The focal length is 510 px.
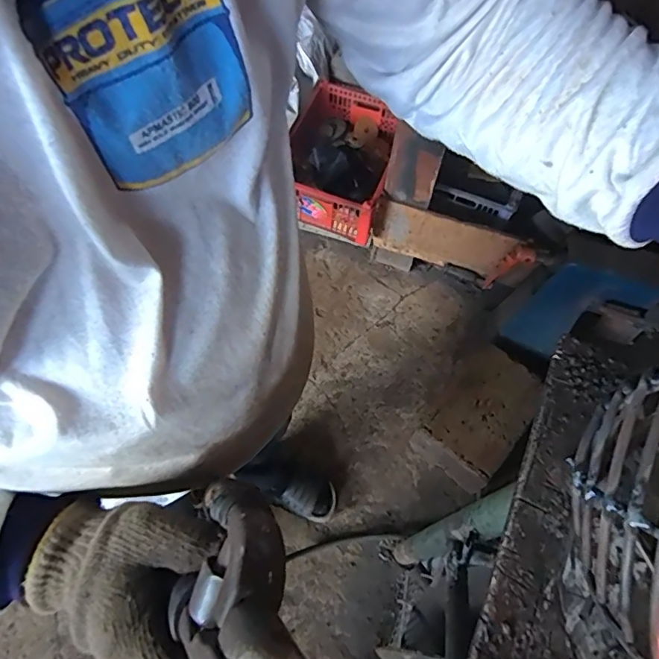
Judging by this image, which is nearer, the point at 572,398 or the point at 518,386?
the point at 572,398

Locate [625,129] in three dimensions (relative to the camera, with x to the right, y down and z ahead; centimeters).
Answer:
(13.8, -9.4, 23.7)

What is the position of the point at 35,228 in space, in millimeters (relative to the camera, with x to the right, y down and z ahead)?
(-123, -42, 212)

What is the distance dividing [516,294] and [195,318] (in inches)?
43.12

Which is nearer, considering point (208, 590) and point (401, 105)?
point (208, 590)

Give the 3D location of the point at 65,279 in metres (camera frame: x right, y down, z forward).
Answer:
(-0.124, -0.024, 0.239)

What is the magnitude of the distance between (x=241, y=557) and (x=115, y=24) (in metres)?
0.22

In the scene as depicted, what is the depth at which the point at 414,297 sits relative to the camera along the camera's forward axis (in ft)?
4.97

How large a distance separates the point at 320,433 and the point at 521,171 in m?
1.07

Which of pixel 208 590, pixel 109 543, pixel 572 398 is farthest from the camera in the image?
pixel 572 398

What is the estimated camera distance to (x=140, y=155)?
206 millimetres

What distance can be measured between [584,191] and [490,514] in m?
0.44

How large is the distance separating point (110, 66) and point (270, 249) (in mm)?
140

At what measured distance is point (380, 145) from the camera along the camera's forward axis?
1.56 m

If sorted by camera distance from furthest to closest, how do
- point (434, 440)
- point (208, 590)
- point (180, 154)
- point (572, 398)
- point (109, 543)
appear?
point (434, 440), point (572, 398), point (109, 543), point (208, 590), point (180, 154)

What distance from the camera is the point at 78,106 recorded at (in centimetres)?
17.6

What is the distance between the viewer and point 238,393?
0.31 metres

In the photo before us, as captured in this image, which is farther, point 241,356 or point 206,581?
point 241,356

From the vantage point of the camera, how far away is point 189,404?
28.4cm

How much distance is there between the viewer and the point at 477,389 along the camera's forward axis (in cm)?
124.0

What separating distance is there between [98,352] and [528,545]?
0.962 feet

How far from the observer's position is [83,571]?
279mm

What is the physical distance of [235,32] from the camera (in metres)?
0.19
